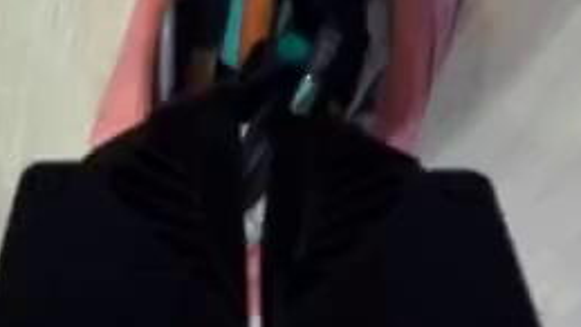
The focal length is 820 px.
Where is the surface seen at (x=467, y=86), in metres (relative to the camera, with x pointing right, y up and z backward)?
(0.064, 0.028, -0.298)

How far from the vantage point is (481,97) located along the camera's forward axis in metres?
0.299

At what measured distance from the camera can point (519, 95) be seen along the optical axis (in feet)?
0.957

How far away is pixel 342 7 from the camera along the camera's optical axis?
0.775ft

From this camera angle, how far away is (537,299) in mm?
358

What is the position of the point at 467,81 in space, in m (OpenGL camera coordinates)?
(0.063, 0.030, -0.296)

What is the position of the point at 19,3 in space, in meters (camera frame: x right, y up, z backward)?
(-0.123, 0.072, -0.361)

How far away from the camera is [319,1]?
236 mm

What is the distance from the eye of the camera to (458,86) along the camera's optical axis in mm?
299

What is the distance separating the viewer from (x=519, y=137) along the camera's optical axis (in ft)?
0.999

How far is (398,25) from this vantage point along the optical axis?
0.234 m

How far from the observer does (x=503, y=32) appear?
10.90 inches
